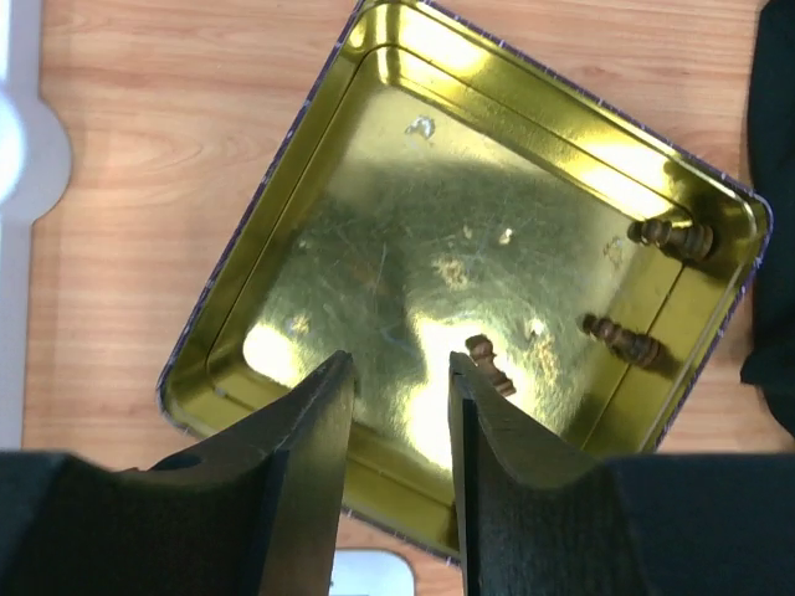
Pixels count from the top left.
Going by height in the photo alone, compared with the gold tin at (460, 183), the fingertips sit lower.
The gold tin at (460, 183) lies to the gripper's right.
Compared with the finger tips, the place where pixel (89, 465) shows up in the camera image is lower.
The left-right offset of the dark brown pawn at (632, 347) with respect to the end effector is 0.097 metres right.
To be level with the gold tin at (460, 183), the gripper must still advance 0.108 metres.
